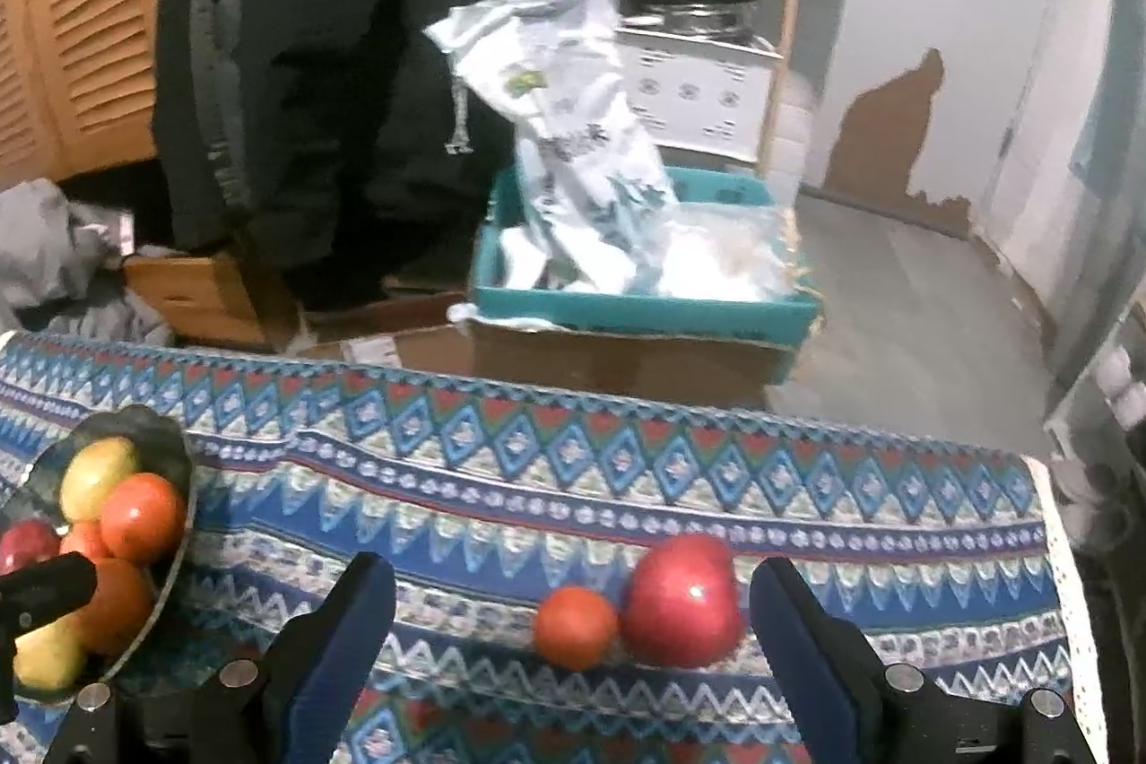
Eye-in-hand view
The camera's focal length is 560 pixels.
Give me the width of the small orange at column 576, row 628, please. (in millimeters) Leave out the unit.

45

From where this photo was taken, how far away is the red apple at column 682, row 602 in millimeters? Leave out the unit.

251

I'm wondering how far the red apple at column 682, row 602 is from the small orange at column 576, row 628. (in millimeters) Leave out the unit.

55

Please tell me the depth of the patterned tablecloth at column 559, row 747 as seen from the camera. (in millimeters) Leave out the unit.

257

